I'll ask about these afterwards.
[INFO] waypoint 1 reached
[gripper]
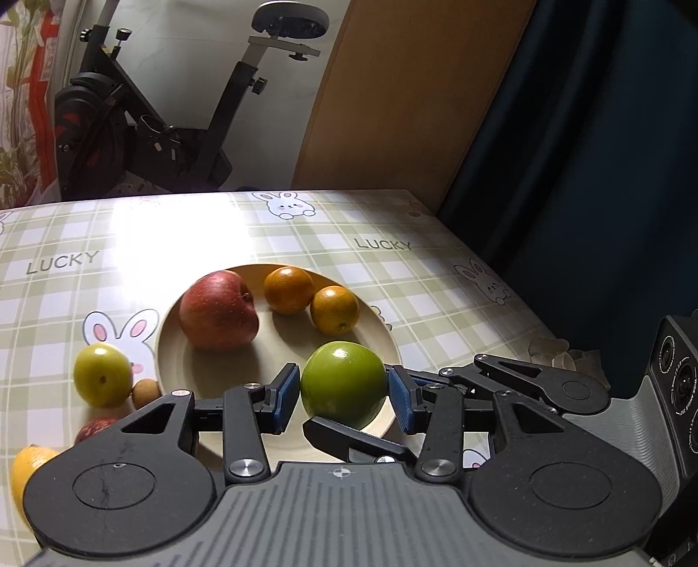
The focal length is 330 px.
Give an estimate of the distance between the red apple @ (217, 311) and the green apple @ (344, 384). approx. 11.7 centimeters
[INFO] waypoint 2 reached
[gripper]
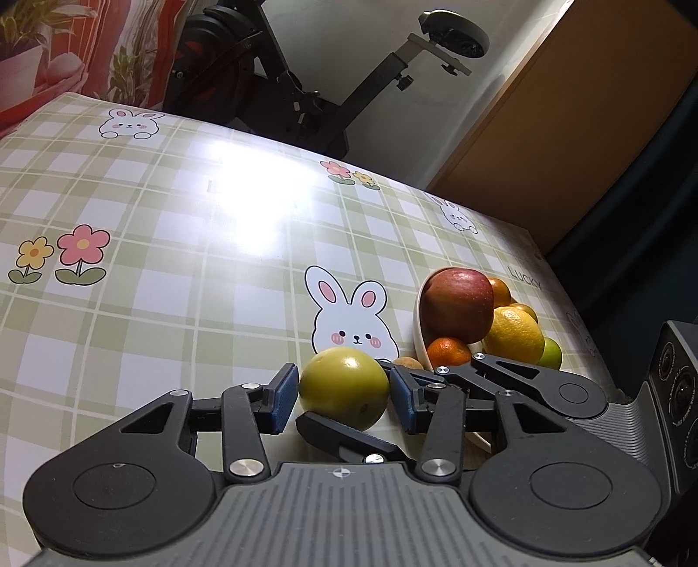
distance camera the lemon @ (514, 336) approx. 24.8 centimeters
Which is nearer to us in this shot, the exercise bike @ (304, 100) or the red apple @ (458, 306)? the red apple
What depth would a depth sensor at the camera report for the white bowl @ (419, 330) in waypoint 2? approx. 23.0 centimeters
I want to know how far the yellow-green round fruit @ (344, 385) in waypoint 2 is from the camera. approx. 14.2 centimeters
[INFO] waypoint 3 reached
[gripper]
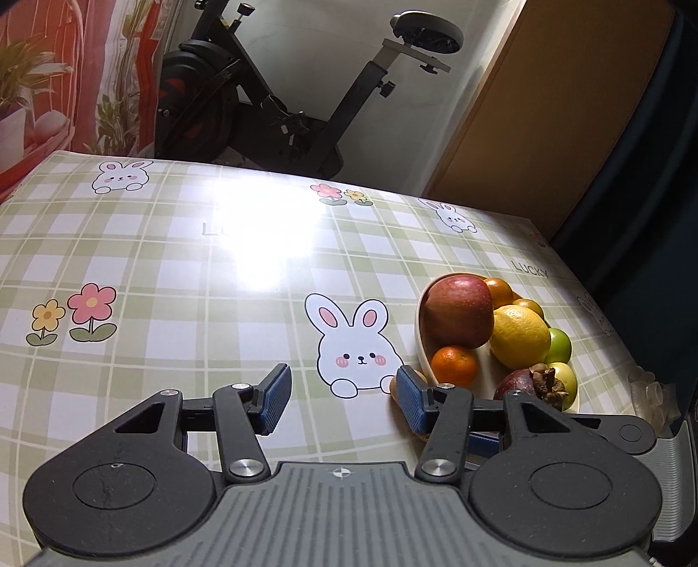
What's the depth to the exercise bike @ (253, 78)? approx. 82.9 centimeters
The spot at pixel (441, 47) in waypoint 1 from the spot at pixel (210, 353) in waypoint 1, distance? approx. 60.5 centimeters
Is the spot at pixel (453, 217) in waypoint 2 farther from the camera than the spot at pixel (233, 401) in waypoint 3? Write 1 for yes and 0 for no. 1
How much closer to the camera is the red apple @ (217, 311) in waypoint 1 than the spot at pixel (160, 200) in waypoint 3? 7.5 centimeters
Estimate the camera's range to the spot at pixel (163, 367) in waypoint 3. approx. 18.4 centimeters
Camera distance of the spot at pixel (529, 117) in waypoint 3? approx. 49.5 centimeters
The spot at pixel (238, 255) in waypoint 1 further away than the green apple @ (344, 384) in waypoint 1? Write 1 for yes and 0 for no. 1
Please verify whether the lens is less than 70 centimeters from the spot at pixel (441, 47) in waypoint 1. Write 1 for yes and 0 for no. 1
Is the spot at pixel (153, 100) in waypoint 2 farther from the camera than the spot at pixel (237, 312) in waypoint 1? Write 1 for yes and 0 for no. 1
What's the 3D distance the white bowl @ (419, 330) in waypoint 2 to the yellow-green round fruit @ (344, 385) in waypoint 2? approx. 10.4 centimeters
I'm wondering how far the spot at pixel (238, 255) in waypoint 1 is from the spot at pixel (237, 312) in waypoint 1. approx. 14.1 centimeters
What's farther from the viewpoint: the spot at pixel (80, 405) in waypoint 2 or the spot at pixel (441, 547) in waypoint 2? the spot at pixel (80, 405) in waypoint 2
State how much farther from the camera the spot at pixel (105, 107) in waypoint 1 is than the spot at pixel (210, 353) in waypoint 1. approx. 45.5 centimeters
